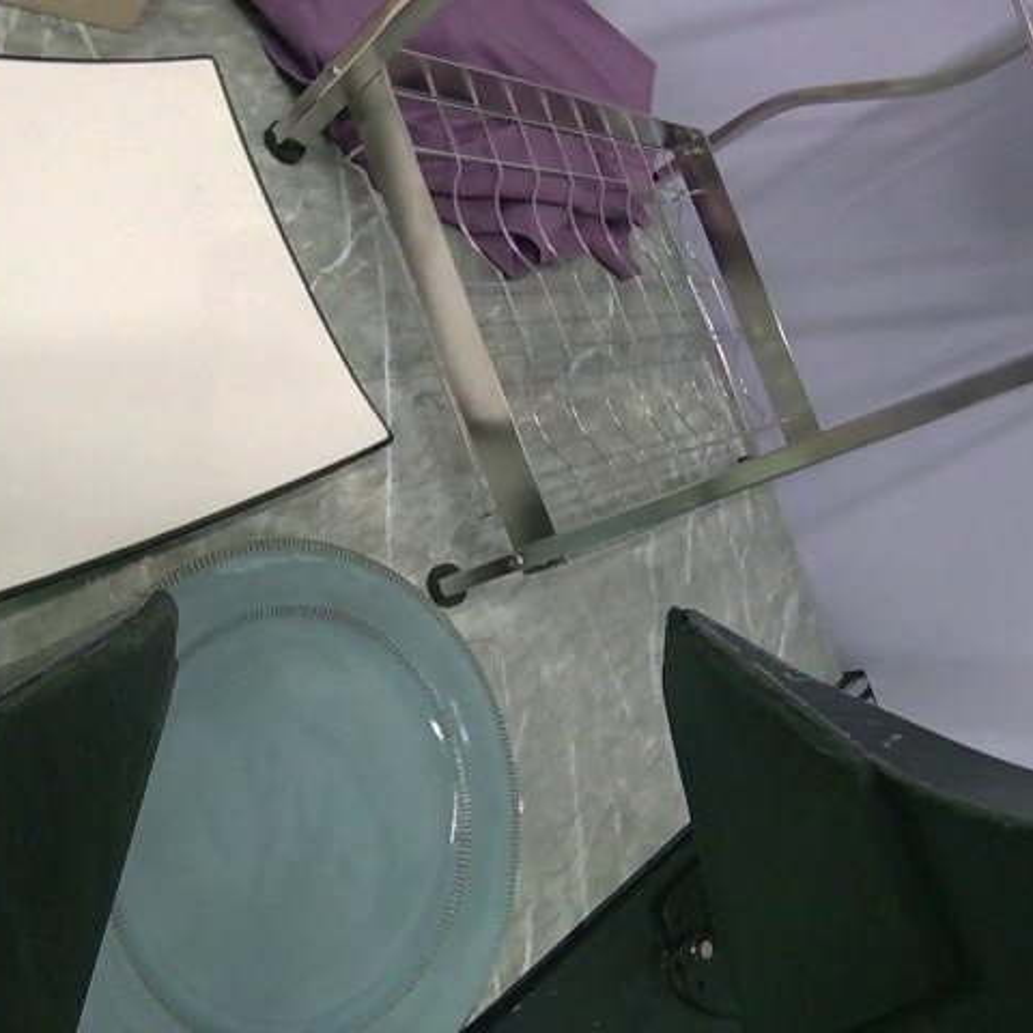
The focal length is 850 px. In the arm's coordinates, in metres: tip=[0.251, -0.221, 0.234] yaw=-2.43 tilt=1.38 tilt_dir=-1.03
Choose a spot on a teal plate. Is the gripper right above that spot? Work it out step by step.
Teal plate: pixel (317, 883)
Spot straight below the gripper: (44, 756)
Gap right in the image ≈ 0.115 m
Gap up in the image ≈ -0.036 m
Image right, in the arm's axes = (cos(yaw), sin(yaw)) = (cos(-2.43), sin(-2.43)) = (-0.757, -0.653)
Image up, in the arm's axes = (-sin(yaw), cos(yaw)) = (0.653, -0.757)
Move = gap right * image right + gap up * image up = 0.115 * (-0.757, -0.653) + (-0.036) * (0.653, -0.757) = (-0.111, -0.048) m
Target = tip + move = (0.251, -0.221) + (-0.111, -0.048) = (0.140, -0.269) m
Length of the move = sqrt((-0.111)^2 + (-0.048)^2) = 0.121 m
Lined up (within 0.02 m)? 0.121 >= 0.02, so no
